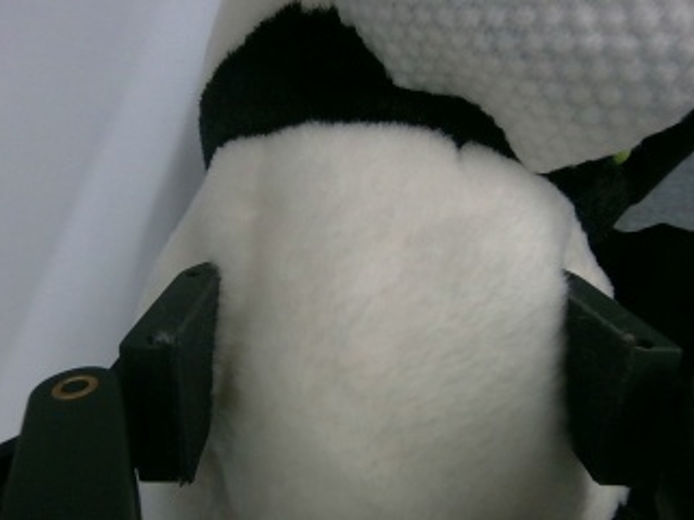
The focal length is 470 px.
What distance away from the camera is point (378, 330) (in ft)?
0.322

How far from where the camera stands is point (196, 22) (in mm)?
257

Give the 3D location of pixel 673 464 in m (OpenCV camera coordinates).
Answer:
(0.045, 0.028, 0.066)

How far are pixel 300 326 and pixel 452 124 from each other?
5.8 cm

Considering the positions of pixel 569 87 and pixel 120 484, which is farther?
pixel 569 87

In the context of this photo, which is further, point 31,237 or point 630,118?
point 31,237

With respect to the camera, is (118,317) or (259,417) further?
(118,317)

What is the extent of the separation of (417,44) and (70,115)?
0.196 meters

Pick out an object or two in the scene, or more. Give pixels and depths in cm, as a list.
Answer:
- white fur (382, 326): 9.8 cm

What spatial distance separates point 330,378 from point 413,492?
2.8cm

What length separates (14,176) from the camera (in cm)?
20.7

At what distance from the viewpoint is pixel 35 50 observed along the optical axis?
0.761 ft

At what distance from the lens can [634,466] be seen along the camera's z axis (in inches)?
2.81

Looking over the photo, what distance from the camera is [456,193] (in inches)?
4.24

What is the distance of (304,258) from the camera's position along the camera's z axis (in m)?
0.106

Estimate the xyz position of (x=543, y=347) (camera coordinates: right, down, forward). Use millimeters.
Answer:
(34, 15, 83)

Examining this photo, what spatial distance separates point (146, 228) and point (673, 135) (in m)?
0.451

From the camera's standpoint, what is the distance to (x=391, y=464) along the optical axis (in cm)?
9.3
